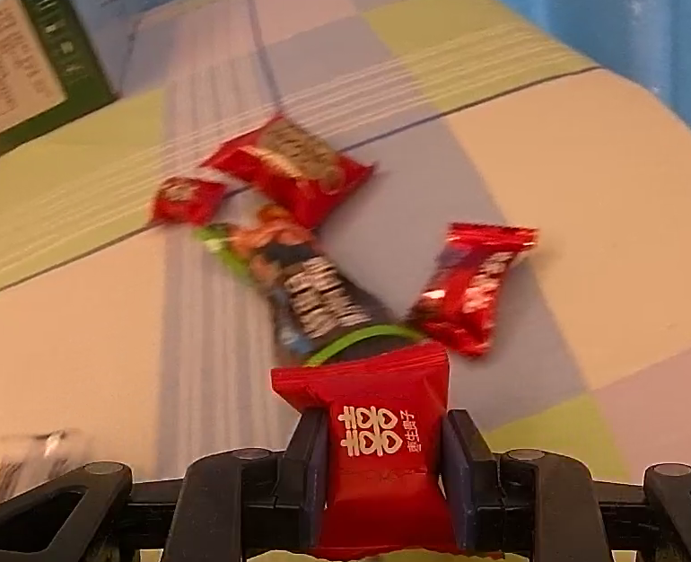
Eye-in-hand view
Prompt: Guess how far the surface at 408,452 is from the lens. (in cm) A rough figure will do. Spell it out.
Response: Thirteen centimetres

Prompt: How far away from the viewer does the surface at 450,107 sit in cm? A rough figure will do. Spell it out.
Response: Thirty-three centimetres

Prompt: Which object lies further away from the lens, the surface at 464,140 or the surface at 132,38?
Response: The surface at 132,38

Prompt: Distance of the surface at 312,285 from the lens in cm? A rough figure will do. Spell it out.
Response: Twenty-four centimetres

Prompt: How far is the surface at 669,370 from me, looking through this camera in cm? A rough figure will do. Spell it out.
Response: Nineteen centimetres

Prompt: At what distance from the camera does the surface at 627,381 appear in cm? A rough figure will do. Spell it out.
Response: Twenty centimetres

